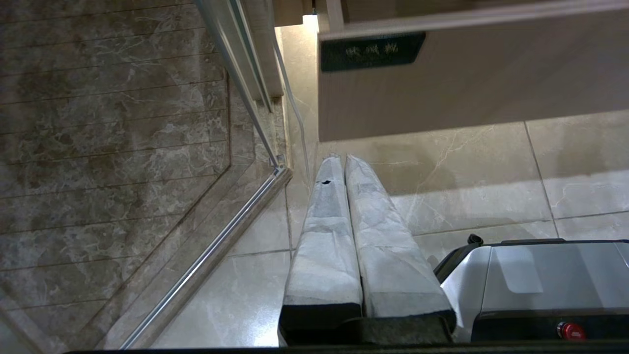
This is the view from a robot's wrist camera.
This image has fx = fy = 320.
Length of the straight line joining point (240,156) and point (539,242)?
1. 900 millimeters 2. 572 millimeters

2

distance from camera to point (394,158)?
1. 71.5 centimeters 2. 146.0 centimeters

1

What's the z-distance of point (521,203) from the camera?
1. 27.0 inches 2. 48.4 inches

1

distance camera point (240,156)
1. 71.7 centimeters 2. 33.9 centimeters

1

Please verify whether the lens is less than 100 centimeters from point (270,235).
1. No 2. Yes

2

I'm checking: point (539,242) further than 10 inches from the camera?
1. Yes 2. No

1

